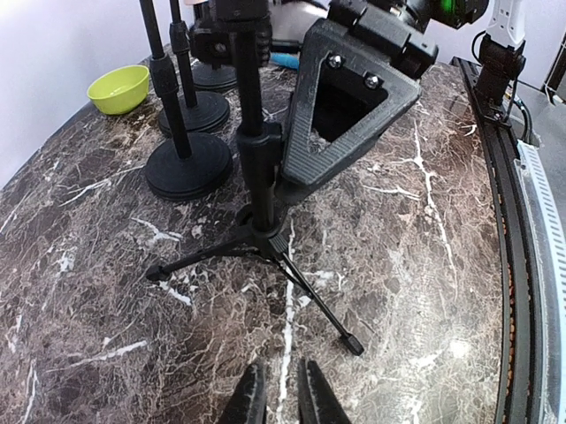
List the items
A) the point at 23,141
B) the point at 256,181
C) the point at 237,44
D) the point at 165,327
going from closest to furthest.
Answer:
the point at 237,44 → the point at 256,181 → the point at 165,327 → the point at 23,141

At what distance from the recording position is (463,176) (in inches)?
13.90

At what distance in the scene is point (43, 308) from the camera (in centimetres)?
24.5

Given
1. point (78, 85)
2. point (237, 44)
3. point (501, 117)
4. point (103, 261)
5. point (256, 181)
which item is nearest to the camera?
point (237, 44)

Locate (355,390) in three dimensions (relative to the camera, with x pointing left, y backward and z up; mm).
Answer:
(-64, -209, -142)

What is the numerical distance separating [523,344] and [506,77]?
0.467m

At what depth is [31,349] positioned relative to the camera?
216 mm

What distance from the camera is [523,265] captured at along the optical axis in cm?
26.7

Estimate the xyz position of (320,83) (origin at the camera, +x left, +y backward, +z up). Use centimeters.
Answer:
(-2.4, -15.3, 7.0)

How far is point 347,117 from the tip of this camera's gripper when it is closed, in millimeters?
133

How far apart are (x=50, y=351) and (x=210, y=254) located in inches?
7.68

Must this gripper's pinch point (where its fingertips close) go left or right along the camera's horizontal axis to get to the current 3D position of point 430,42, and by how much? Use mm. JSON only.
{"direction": "right", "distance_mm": 81}

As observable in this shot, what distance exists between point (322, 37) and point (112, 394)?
0.981 ft

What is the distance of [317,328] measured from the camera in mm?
244

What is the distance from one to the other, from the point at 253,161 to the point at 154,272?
179 millimetres

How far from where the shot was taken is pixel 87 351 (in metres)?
0.224

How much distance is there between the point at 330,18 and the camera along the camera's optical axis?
0.448 ft

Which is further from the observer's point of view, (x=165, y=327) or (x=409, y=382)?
(x=165, y=327)

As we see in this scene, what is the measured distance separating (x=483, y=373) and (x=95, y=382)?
347 millimetres

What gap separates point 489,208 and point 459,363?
0.674ft

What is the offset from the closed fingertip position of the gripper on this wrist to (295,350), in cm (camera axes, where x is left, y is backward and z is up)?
(-1.4, -14.0, -5.9)

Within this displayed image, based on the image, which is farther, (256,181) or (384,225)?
(384,225)

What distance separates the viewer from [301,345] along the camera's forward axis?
23.5 centimetres

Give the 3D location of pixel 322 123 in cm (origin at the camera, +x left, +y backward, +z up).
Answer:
(-2.6, -16.6, 5.1)

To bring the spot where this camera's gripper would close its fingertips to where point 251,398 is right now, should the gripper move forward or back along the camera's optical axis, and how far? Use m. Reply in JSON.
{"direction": "back", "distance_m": 0.024}

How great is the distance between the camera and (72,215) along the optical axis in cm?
32.1
